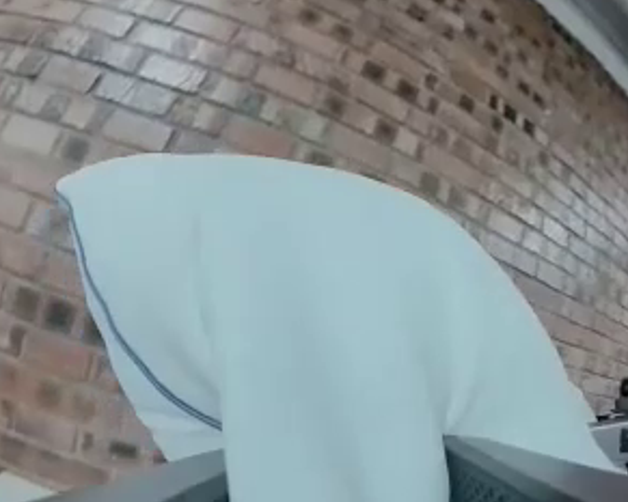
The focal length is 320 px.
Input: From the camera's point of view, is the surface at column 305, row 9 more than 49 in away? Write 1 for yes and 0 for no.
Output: 0
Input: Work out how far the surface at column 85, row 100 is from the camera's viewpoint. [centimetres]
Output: 48.1 cm
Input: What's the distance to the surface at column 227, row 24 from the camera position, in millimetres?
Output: 557 mm
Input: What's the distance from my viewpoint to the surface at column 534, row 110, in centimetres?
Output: 73.8 cm
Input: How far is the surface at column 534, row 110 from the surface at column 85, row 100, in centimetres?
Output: 101.0 cm
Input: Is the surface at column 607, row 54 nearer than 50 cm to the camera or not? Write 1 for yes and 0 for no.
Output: 0
